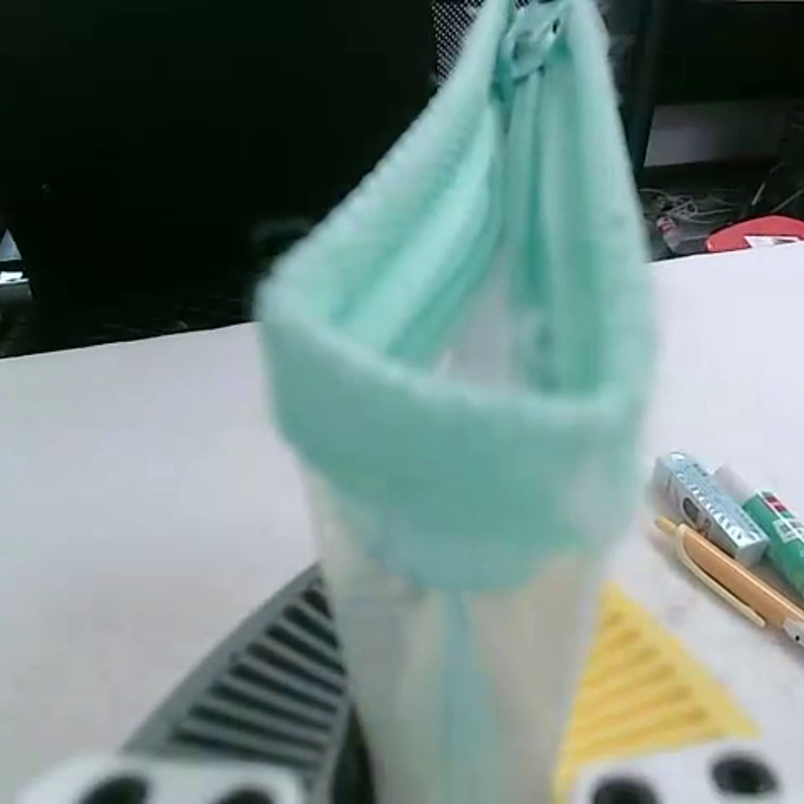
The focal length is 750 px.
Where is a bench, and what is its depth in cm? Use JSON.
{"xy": [129, 505], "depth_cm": 32.5}
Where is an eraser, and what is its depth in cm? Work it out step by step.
Location: (709, 508)
Endpoints: (659, 459), (755, 564)
Size in the image = √((755 - 659)² + (564 - 459)²) = 142 px
Actual size ≈ 6.2 cm
Depth = focal length × actual size / size in the image = 750 × 6.2 / 142 = 32.7 cm
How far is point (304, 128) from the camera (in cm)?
53.8
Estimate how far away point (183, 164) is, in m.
0.527
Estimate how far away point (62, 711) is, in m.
0.250
